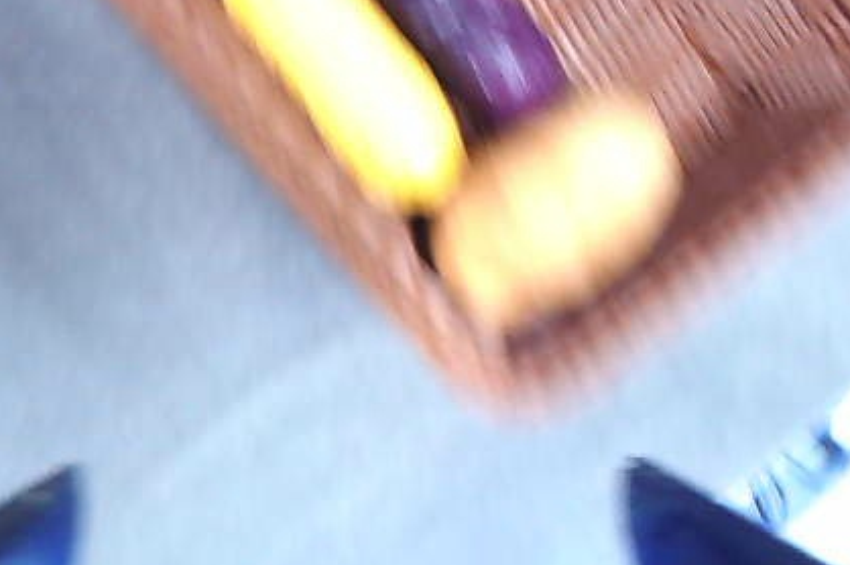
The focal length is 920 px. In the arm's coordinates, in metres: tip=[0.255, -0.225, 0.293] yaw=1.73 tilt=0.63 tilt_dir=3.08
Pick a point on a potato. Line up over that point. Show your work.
Potato: pixel (596, 161)
Going straight down, the gripper lands at: (253, 526)
Gap right in the picture ≈ 0.107 m
Gap up in the picture ≈ 0.120 m
Picture right, in the arm's axes = (cos(yaw), sin(yaw)) = (cos(1.73), sin(1.73)) = (-0.159, 0.987)
Picture up, in the arm's axes = (-sin(yaw), cos(yaw)) = (-0.987, -0.159)
Move = gap right · picture right + gap up · picture up = 0.107 · (-0.159, 0.987) + 0.120 · (-0.987, -0.159) = (-0.135, 0.087) m
New position = tip + move = (0.255, -0.225) + (-0.135, 0.087) = (0.120, -0.138) m
Distance to move = √((-0.135)² + 0.087²) = 0.161 m
Lined up to begin with (within 0.02 m)? 0.161 ≥ 0.02, so no
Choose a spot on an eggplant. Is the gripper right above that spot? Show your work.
Eggplant: pixel (474, 35)
Going straight down, the gripper lands at: (253, 526)
Gap right in the picture ≈ 0.070 m
Gap up in the picture ≈ 0.173 m
Picture right, in the arm's axes = (cos(yaw), sin(yaw)) = (cos(1.73), sin(1.73)) = (-0.159, 0.987)
Picture up, in the arm's axes = (-sin(yaw), cos(yaw)) = (-0.987, -0.159)
Move = gap right · picture right + gap up · picture up = 0.070 · (-0.159, 0.987) + 0.173 · (-0.987, -0.159) = (-0.182, 0.042) m
New position = tip + move = (0.255, -0.225) + (-0.182, 0.042) = (0.073, -0.183) m
Distance to move = √((-0.182)² + 0.042²) = 0.187 m
Lined up (within 0.02 m)? 0.187 ≥ 0.02, so no
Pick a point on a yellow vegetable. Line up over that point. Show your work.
Yellow vegetable: pixel (375, 102)
Going straight down, the gripper lands at: (253, 526)
Gap right in the picture ≈ 0.035 m
Gap up in the picture ≈ 0.148 m
Picture right, in the arm's axes = (cos(yaw), sin(yaw)) = (cos(1.73), sin(1.73)) = (-0.159, 0.987)
Picture up, in the arm's axes = (-sin(yaw), cos(yaw)) = (-0.987, -0.159)
Move = gap right · picture right + gap up · picture up = 0.035 · (-0.159, 0.987) + 0.148 · (-0.987, -0.159) = (-0.152, 0.011) m
New position = tip + move = (0.255, -0.225) + (-0.152, 0.011) = (0.103, -0.214) m
Distance to move = √((-0.152)² + 0.011²) = 0.152 m
Lined up to begin with (within 0.02 m)? 0.152 ≥ 0.02, so no
